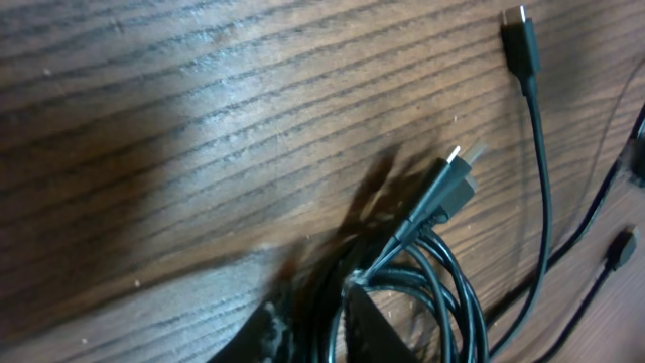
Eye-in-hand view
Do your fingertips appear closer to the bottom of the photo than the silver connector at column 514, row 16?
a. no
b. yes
b.
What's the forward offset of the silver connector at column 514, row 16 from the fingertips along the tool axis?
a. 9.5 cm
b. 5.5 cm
a.
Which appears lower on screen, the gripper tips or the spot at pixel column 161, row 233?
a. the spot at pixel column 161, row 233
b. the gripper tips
b.
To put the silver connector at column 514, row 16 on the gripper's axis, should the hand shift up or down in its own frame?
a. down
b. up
b.
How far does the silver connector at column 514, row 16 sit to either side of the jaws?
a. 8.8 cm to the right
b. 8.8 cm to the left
a.
